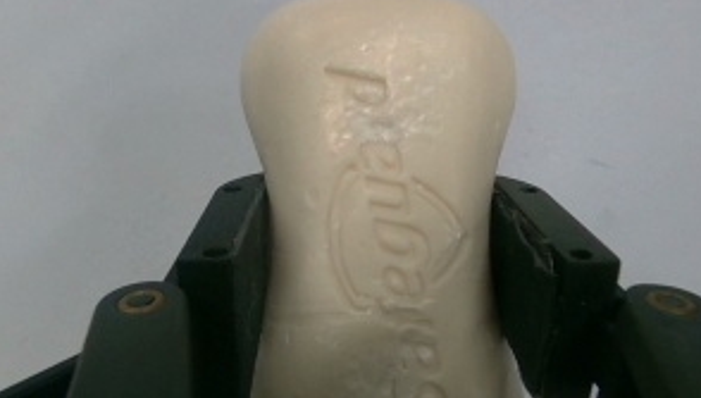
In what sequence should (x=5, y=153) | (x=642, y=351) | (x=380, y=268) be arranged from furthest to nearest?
(x=5, y=153) → (x=380, y=268) → (x=642, y=351)

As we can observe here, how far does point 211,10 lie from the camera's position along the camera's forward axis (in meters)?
0.165

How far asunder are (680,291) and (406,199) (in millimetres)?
43

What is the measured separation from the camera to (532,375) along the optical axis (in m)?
0.079

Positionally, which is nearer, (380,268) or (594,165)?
(380,268)

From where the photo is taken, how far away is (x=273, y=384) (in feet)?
0.277

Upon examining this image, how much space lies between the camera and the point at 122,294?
74mm

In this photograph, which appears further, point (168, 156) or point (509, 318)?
point (168, 156)

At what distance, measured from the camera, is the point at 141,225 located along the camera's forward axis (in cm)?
15.4

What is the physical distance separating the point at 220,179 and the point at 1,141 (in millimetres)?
68

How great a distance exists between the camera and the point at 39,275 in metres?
0.150

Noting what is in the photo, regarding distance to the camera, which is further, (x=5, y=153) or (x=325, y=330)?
(x=5, y=153)

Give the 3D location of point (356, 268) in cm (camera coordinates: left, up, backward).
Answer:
(-0.1, -1.1, -8.4)

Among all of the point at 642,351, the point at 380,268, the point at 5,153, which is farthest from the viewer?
the point at 5,153

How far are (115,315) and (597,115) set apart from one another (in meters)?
0.151

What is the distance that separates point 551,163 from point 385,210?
96mm

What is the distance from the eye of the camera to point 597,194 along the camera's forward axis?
0.527 feet

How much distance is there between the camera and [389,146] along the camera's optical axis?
86 millimetres

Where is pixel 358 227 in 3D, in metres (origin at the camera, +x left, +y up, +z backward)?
(-0.001, -0.005, -0.085)

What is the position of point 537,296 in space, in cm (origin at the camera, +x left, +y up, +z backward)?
(-2.8, -1.5, -7.8)

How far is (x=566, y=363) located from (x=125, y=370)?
61mm

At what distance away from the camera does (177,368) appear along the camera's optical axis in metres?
0.059

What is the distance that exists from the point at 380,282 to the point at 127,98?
11.4cm
